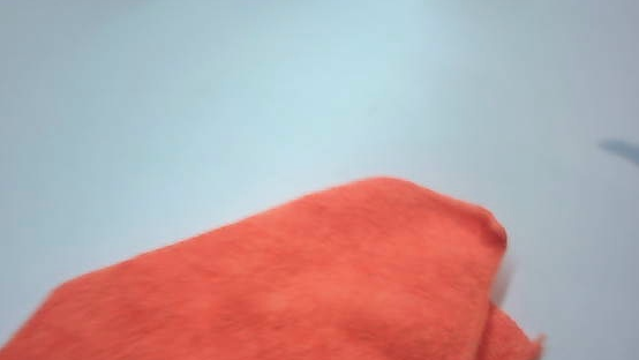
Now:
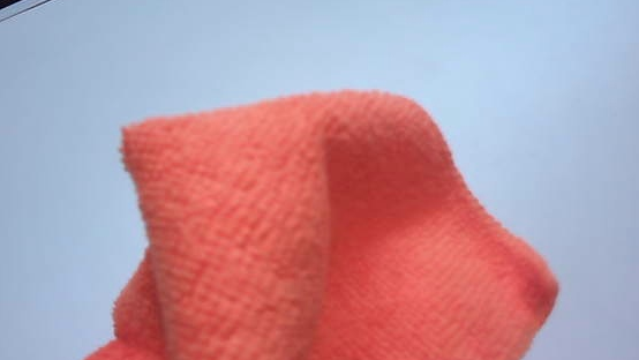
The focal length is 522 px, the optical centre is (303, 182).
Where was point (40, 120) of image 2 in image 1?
out of view
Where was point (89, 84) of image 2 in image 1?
out of view
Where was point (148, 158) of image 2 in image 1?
moved
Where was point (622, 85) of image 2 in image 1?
[412, 86]
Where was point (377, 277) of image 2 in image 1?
moved
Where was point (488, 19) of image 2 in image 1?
[265, 40]
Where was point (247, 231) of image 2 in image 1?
moved
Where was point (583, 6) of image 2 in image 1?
[358, 18]
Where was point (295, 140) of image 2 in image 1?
moved
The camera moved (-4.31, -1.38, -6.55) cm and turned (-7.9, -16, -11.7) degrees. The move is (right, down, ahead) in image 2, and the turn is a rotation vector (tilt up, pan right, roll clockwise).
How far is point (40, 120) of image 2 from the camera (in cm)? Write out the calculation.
In image 1: out of view, so can't triangulate
Depth ≈ 34.6 cm
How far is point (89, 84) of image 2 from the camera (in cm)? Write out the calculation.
In image 1: out of view, so can't triangulate
Depth ≈ 36.5 cm
